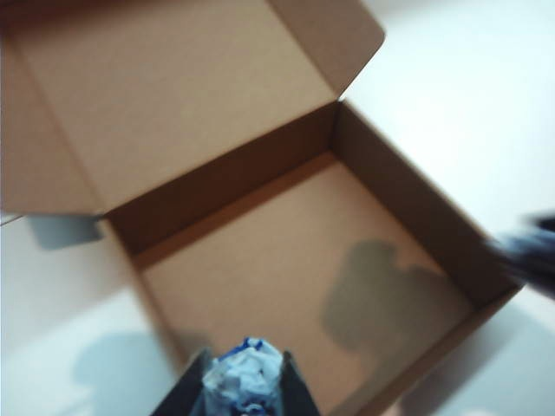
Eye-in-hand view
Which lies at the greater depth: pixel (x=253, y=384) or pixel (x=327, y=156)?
pixel (x=327, y=156)
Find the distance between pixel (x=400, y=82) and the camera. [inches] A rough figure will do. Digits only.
16
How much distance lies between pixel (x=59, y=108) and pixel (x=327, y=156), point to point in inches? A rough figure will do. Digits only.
8
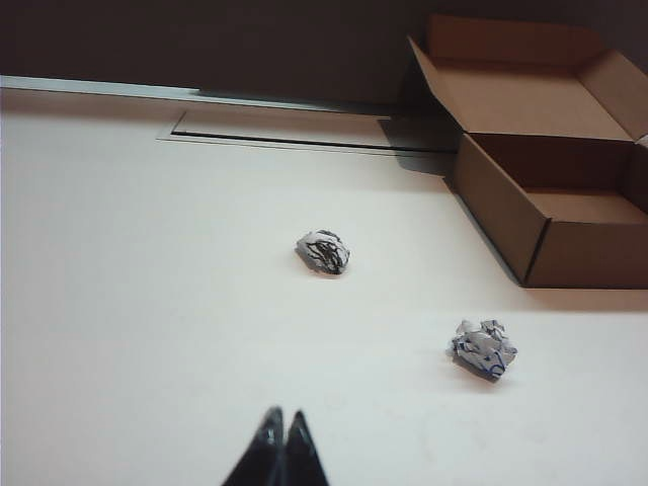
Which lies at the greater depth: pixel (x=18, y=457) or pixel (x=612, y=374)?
pixel (x=612, y=374)
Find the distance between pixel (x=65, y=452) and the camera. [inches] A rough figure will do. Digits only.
9
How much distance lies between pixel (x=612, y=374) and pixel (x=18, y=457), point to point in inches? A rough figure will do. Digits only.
13
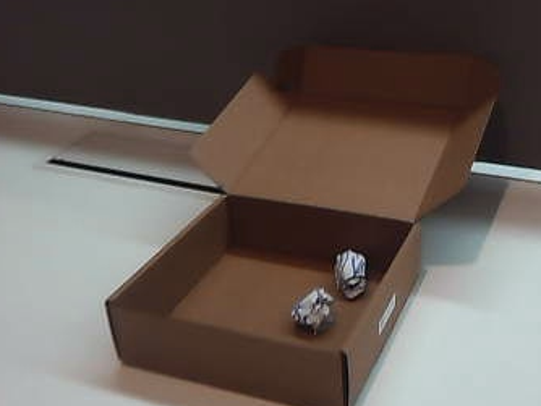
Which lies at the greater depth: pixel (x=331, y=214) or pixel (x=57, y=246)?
pixel (x=57, y=246)
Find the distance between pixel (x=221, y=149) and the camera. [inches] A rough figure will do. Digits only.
30
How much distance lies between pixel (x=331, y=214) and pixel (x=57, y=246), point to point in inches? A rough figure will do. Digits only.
12
